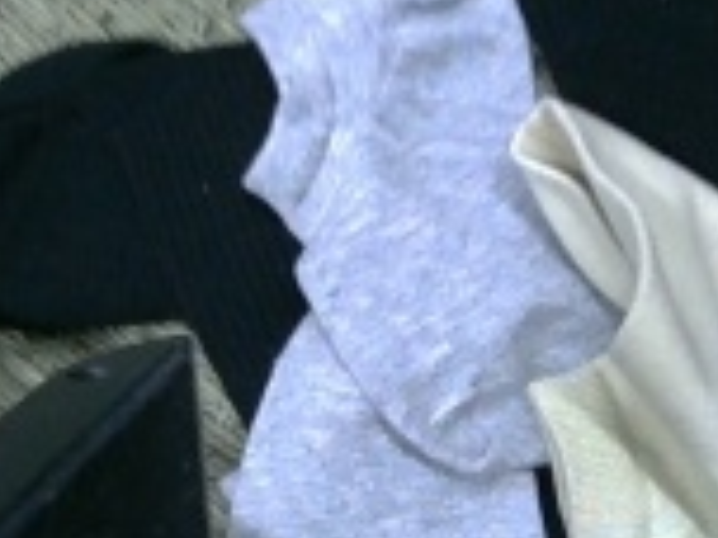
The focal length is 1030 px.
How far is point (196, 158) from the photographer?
10.30 inches

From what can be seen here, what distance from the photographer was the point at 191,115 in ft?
0.87

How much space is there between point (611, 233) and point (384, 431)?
0.07 metres

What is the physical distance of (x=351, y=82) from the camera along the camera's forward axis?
250mm

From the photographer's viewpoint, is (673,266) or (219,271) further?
(219,271)

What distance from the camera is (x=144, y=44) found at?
0.28 metres

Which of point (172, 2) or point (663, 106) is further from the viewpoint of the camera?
point (172, 2)

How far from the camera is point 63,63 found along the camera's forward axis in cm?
27.9

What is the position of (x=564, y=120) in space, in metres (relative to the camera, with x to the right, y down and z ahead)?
(0.044, -0.032, 0.219)

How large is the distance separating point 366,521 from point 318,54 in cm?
10.9

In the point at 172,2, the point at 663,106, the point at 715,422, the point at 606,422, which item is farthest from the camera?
the point at 172,2

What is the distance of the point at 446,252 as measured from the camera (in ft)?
0.78

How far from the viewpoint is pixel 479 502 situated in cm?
23.2

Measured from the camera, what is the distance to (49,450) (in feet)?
0.25

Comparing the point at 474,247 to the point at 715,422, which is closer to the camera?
the point at 715,422

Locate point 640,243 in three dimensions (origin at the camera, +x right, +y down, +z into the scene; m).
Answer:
(0.056, -0.005, 0.199)

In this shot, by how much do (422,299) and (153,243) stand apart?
71mm

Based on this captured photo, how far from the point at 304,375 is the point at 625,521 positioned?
0.08 m

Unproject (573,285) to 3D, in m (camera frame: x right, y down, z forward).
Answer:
(0.050, 0.004, 0.235)

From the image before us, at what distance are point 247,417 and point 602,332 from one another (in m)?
0.09

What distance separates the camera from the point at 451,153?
249mm

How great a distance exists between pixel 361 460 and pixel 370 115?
8.1 centimetres

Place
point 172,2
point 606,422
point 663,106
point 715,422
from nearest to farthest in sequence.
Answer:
point 715,422
point 606,422
point 663,106
point 172,2
